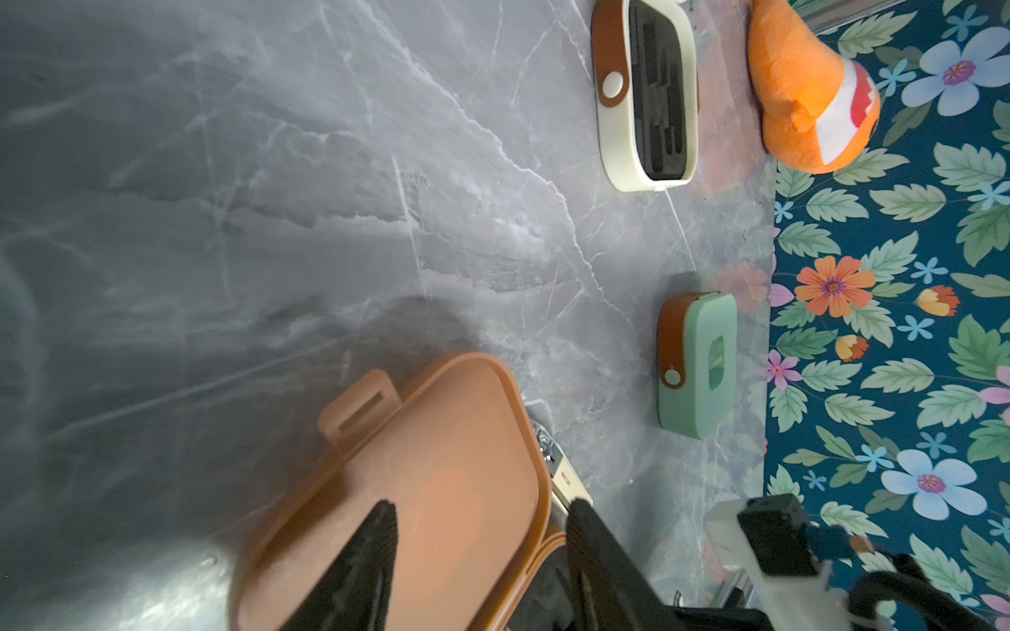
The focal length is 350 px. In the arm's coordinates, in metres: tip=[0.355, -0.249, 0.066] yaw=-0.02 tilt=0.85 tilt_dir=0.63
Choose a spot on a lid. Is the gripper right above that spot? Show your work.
Lid: at (443, 454)
Going straight down, the gripper lands at: (415, 471)
Error right in the picture ≈ 0.011 m
Error up in the picture ≈ 0.003 m
Picture right, in the arm's axes = (cos(yaw), sin(yaw)) = (cos(-0.02), sin(-0.02)) = (1.000, -0.020)
Picture up, in the arm's axes = (-sin(yaw), cos(yaw)) = (0.020, 1.000)
Move = error right * picture right + error up * picture up = 0.011 * (1.000, -0.020) + 0.003 * (0.020, 1.000) = (0.011, 0.003) m
New position = tip + move = (0.355, -0.249) + (0.011, 0.003) = (0.366, -0.246) m
Distance to move = sqrt(0.011^2 + 0.003^2) = 0.011 m
Lined up (within 0.02 m)? 0.011 < 0.02, so yes
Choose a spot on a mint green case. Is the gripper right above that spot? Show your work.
Mint green case: at (696, 406)
Going straight down, the gripper lands at: (415, 471)
Error right in the picture ≈ 0.238 m
Error up in the picture ≈ -0.013 m, ignoring height (the point only appears above the landing spot because of the viewpoint)
Picture right, in the arm's axes = (cos(yaw), sin(yaw)) = (cos(-0.02), sin(-0.02)) = (1.000, -0.020)
Picture up, in the arm's axes = (-sin(yaw), cos(yaw)) = (0.020, 1.000)
Move = error right * picture right + error up * picture up = 0.238 * (1.000, -0.020) + (-0.013) * (0.020, 1.000) = (0.238, -0.018) m
New position = tip + move = (0.355, -0.249) + (0.238, -0.018) = (0.593, -0.267) m
Distance to move = sqrt(0.238^2 + (-0.018)^2) = 0.239 m
Lined up (within 0.02 m)? 0.239 >= 0.02, so no
